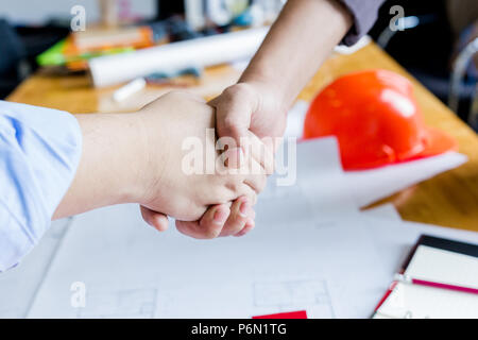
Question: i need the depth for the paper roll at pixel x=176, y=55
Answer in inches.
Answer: 72.0 in

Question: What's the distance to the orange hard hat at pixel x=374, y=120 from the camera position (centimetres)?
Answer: 133.9 cm

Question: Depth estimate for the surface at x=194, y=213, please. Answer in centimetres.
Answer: 115.9 cm

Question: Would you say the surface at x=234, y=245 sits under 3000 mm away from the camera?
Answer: yes

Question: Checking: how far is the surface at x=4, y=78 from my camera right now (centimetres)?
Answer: 227.5 cm

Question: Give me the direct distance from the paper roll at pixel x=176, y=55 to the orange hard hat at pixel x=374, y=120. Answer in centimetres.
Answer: 66.1 cm

